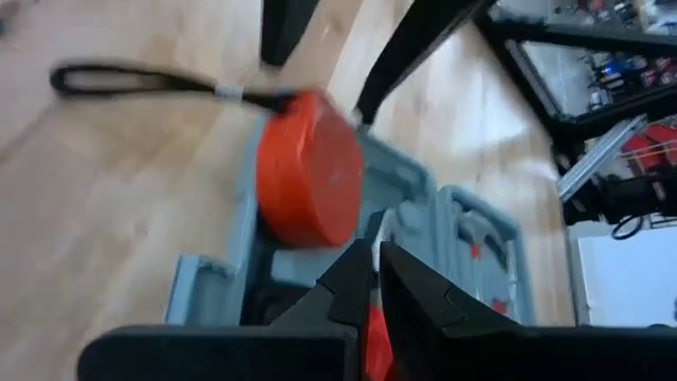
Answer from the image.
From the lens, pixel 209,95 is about 153 millimeters away.
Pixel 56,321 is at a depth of 101 millimeters.
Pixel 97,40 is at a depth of 127 millimeters.
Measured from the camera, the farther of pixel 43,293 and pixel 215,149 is pixel 215,149.
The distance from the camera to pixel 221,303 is 110 millimeters.
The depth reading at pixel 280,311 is 135 millimeters.
